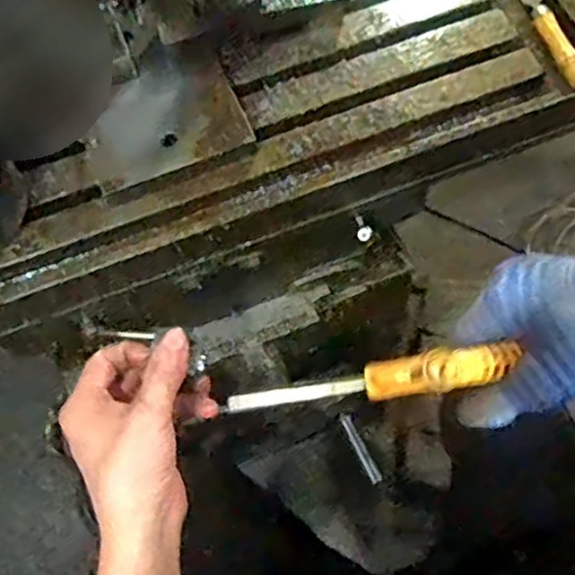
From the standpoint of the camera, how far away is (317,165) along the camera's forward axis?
22.12 inches

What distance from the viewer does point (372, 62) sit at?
587 millimetres

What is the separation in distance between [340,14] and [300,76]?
7.1 centimetres

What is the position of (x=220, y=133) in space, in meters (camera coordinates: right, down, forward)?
(-0.055, -0.126, 0.546)

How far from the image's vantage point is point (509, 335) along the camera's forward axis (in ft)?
1.171

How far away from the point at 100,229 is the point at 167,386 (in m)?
0.211

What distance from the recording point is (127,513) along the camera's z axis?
340mm

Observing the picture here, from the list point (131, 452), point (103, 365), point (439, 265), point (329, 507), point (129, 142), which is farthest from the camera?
point (439, 265)

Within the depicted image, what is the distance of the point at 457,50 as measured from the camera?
591 millimetres

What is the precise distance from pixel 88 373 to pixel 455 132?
34.7 centimetres

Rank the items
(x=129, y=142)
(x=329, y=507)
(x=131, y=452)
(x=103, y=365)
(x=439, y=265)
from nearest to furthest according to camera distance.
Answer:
(x=131, y=452)
(x=103, y=365)
(x=129, y=142)
(x=329, y=507)
(x=439, y=265)

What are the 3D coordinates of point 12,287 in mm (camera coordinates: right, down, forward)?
(-218, 1, 524)

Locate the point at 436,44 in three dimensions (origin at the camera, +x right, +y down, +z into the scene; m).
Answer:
(0.132, -0.215, 0.592)

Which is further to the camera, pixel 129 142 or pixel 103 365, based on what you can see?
pixel 129 142

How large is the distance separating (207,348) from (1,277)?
0.687 ft

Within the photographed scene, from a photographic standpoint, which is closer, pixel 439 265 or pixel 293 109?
pixel 293 109

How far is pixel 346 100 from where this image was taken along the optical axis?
57.1cm

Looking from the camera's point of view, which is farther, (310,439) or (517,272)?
(310,439)

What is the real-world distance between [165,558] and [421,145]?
1.218 feet

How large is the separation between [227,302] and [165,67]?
0.230 meters

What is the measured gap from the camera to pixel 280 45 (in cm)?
59.0

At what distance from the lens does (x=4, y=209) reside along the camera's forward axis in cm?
54.2

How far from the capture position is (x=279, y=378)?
2.210ft
